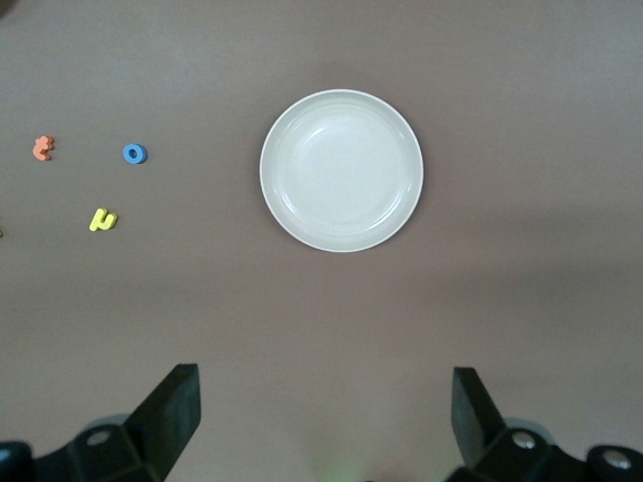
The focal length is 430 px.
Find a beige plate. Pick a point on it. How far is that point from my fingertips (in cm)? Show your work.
Where the fingertips would meet: pixel (329, 376), depth: about 16.4 cm
Beige plate: pixel (342, 170), depth: about 54.3 cm
Ahead = object depth - fingertip depth = 54.3 - 16.4 = 37.9 cm
Right of the fingertips: about -0.9 cm
Down from the fingertips: about -12.1 cm
Distance = sqrt(ahead^2 + right^2 + down^2) = sqrt(37.9^2 + (-0.9)^2 + (-12.1)^2) = 39.8 cm
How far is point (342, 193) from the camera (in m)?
0.550
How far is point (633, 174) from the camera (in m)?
0.545
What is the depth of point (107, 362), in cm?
61.5
